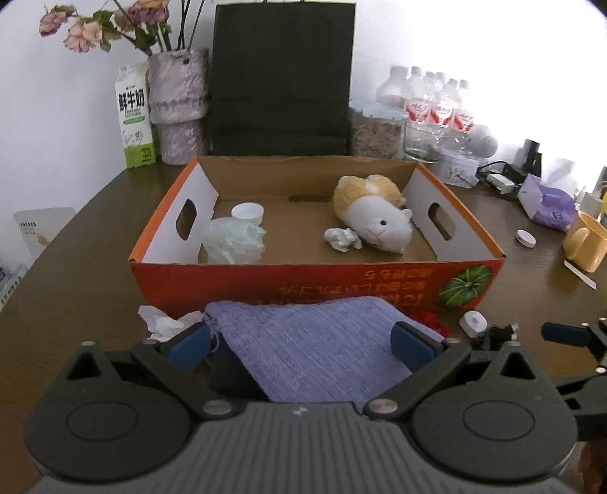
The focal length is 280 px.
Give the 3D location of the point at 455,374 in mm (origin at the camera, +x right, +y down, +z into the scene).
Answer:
(49, 38, 74)

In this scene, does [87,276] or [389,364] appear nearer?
[389,364]

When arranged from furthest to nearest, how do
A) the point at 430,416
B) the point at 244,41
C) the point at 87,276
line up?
the point at 244,41 → the point at 87,276 → the point at 430,416

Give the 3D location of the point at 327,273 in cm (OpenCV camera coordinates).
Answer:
(1.9, 1.3, 20.4)

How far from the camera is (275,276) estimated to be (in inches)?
7.96

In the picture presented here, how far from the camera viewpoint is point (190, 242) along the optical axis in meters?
0.289

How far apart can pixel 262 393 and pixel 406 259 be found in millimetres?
239

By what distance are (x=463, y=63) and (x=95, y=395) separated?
766 mm

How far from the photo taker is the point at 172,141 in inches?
19.78

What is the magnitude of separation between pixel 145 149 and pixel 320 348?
0.584 m

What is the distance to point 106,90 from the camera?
0.500 m

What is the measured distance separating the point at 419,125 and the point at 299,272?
1.617 feet

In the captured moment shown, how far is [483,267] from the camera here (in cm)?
21.8

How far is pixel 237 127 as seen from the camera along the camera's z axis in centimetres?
48.8

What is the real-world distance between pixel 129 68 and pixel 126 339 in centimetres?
55.1

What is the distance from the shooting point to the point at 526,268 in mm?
321

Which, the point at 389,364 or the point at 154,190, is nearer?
the point at 389,364

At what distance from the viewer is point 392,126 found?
483 millimetres

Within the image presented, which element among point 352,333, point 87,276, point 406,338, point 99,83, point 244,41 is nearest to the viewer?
point 406,338

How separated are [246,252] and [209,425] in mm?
206

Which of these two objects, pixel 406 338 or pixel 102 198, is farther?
pixel 102 198

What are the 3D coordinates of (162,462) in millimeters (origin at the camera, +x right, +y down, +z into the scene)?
(-26, 39, 37)

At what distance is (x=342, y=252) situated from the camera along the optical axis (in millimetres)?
322
